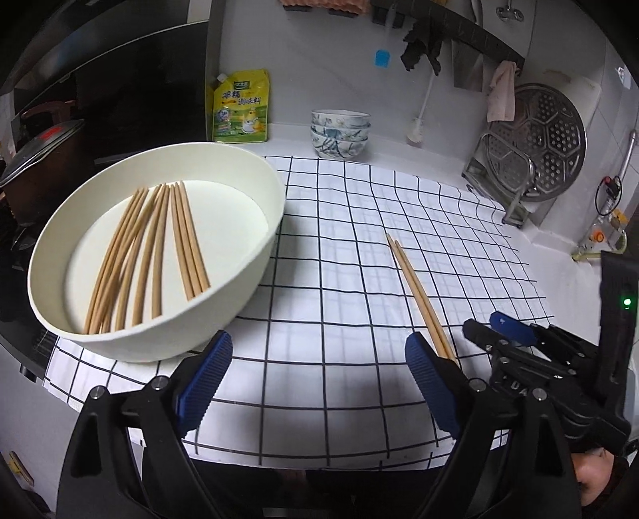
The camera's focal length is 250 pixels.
Prompt: Between the surface at [469, 315] and the cream bowl seen at [255, 223], what's the distance? In inches, please. No need to be exact.
Response: 11

Prompt: what is distance of the surface at [209, 229] to the camera
In inches, please. No need to be exact.
Response: 10

Prompt: Let me know the depth of the surface at [399, 79]. In inches, please. No need to be exact.
Response: 16

Prompt: Which one is closer up, the cream bowl seen at [255, 223] or the yellow seasoning pouch seen at [239, 107]?
Response: cream bowl

Prompt: Estimate depth: the checked cloth seen at [343, 247]. In inches, please. No need to be exact.
Response: 12

Prompt: Please determine how far apart the yellow seasoning pouch seen at [239, 107] and the checked cloth seen at [343, 247] are. In inches, please. No need to be exact.
Response: 16

